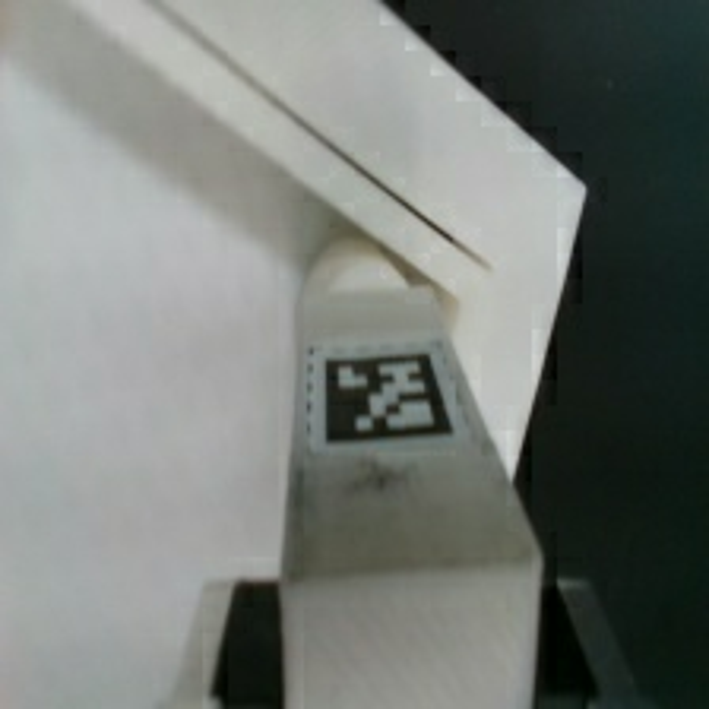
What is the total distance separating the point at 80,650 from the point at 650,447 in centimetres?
19.5

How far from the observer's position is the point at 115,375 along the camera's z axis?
142 mm

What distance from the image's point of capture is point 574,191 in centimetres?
13.3

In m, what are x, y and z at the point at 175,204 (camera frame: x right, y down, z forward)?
(-0.051, -0.022, 0.138)

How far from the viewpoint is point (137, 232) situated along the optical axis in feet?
0.451

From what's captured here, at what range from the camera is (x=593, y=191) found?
0.538ft

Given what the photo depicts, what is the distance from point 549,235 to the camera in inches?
5.23

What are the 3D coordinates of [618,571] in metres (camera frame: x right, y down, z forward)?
(0.097, 0.047, 0.188)

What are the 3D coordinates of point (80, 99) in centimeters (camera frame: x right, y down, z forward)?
(-7.2, -3.6, 13.0)

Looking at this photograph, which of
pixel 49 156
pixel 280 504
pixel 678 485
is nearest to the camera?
pixel 49 156

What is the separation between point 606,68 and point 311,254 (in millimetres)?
99

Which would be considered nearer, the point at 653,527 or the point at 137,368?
the point at 137,368

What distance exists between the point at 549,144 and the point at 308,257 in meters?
0.079

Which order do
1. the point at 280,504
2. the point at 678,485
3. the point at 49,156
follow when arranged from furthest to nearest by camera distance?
the point at 678,485, the point at 280,504, the point at 49,156

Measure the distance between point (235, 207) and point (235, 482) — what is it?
0.047 metres

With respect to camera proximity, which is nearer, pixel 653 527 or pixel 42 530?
pixel 42 530

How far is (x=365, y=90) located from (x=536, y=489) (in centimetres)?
10.4

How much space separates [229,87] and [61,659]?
0.111 metres

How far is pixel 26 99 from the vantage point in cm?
12.8

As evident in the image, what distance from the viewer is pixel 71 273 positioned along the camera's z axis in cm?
13.6

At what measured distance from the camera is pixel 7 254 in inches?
5.21

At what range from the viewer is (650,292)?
0.174 m

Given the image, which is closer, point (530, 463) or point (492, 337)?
point (492, 337)
